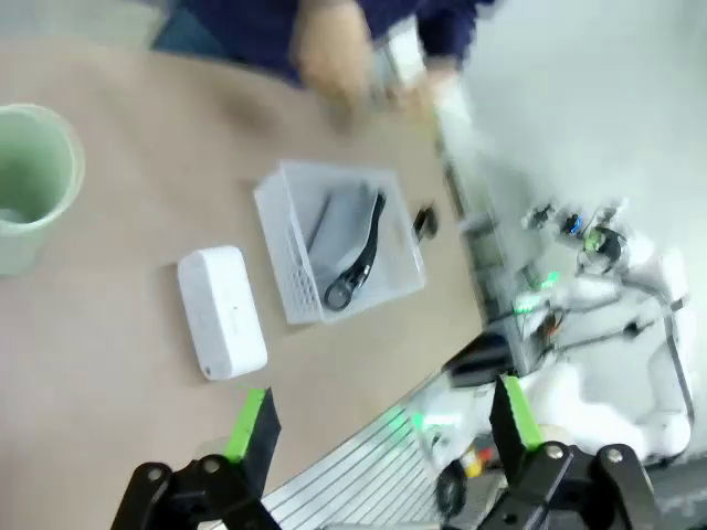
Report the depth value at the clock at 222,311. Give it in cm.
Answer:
37.9 centimeters
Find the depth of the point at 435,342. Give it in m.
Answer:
0.868 meters
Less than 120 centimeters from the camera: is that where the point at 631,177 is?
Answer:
No
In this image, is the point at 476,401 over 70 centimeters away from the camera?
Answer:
Yes
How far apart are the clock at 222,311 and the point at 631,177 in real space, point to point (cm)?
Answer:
351.2 centimeters
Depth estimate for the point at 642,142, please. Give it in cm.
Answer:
260.7 centimeters
